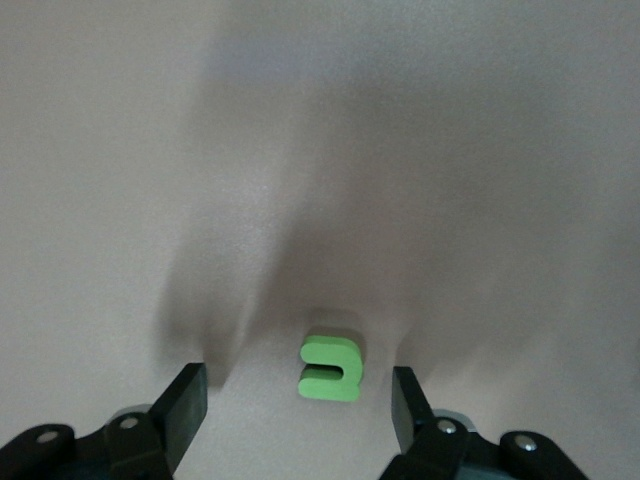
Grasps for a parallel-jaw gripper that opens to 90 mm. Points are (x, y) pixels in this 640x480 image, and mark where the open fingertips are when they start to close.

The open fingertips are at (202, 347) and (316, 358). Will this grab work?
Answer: No

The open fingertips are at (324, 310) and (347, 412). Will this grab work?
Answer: Yes

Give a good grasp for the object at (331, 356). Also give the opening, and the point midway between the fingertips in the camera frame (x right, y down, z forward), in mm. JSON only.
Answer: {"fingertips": [[271, 359], [387, 366]], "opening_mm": 46, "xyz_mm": [2, 47, 154]}

